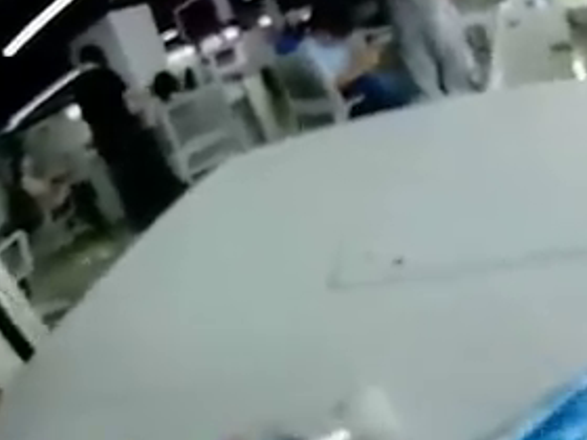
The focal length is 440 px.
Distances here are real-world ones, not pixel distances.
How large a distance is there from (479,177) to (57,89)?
540.6 centimetres

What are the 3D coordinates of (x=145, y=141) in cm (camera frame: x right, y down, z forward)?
(-121.2, -65.3, 344.9)

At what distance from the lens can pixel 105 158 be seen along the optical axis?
343.9 cm

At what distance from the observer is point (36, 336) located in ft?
5.631

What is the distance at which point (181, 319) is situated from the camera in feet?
1.512

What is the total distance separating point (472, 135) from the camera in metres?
0.615

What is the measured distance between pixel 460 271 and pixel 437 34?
2.375m

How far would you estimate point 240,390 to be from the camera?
324 mm

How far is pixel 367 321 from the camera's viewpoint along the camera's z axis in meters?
0.340

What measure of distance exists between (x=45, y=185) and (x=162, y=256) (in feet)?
13.225

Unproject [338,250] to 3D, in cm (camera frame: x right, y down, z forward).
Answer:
(4.7, 3.2, 45.9)

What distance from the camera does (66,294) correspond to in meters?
3.065

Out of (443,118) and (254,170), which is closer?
(443,118)

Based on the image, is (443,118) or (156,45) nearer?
(443,118)

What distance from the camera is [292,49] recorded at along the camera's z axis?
7.510ft

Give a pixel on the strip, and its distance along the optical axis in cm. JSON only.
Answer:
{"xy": [491, 252], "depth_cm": 35.3}

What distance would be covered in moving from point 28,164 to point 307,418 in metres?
4.573
